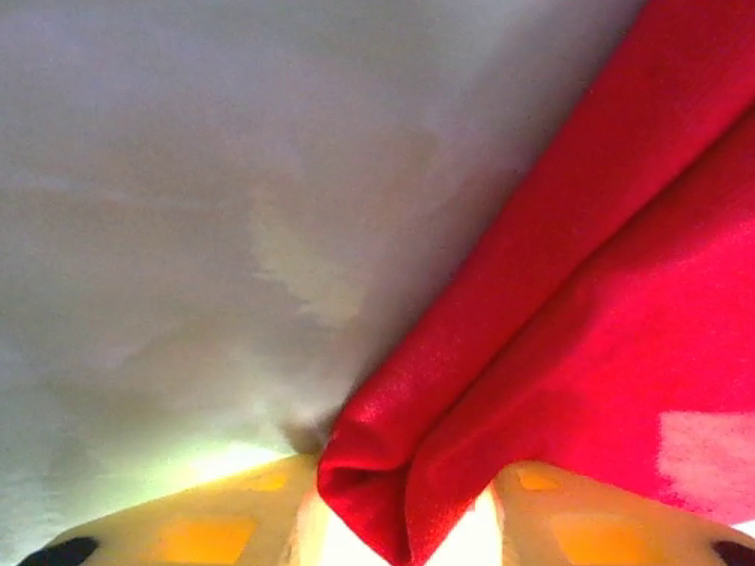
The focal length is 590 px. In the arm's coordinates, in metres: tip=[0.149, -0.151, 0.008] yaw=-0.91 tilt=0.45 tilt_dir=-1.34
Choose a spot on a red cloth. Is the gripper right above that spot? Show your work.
Red cloth: pixel (656, 327)
Going straight down, the gripper lands at: (400, 443)
Error right in the picture ≈ 0.038 m
Error up in the picture ≈ 0.019 m
Picture right, in the arm's axes = (cos(yaw), sin(yaw)) = (cos(-0.91), sin(-0.91)) = (0.614, -0.790)
Picture up, in the arm's axes = (-sin(yaw), cos(yaw)) = (0.790, 0.614)
Move = error right × picture right + error up × picture up = 0.038 × (0.614, -0.790) + 0.019 × (0.790, 0.614) = (0.038, -0.018) m
New position = tip + move = (0.149, -0.151) + (0.038, -0.018) = (0.187, -0.169) m
Length of the move = √(0.038² + (-0.018)²) = 0.042 m
Lined up (within 0.02 m)? 0.042 ≥ 0.02, so no
